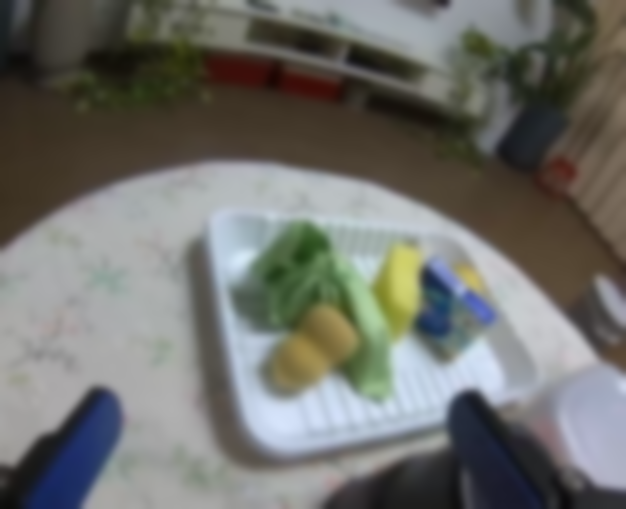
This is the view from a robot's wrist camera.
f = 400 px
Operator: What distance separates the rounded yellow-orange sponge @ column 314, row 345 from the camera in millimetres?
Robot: 237 millimeters.
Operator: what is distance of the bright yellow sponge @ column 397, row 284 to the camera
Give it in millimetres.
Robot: 289 millimeters.
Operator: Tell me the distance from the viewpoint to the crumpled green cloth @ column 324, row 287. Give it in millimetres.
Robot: 261 millimeters.
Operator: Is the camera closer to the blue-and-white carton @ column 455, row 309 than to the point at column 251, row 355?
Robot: Nope.
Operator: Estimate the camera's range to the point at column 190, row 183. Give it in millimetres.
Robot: 366 millimeters.
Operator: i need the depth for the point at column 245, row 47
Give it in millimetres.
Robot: 1608 millimeters.
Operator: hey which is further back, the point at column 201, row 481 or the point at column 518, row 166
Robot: The point at column 518, row 166.
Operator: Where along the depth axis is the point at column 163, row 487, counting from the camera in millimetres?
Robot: 174 millimeters.
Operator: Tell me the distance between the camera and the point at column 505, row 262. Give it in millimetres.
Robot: 486 millimeters.
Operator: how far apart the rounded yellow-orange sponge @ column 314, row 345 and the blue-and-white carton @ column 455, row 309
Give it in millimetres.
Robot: 132 millimeters.
